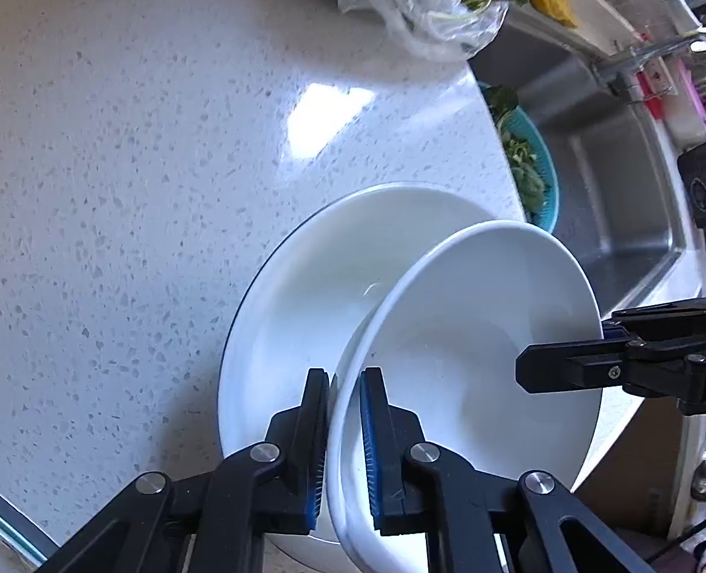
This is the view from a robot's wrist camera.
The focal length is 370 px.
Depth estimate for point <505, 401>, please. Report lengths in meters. 0.156 m
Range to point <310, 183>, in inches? 6.7 in
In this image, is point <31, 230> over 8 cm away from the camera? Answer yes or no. yes
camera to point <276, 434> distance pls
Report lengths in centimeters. 8.4 cm
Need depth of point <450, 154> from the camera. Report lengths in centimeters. 21.9 cm
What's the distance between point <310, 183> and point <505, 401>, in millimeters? 136 mm
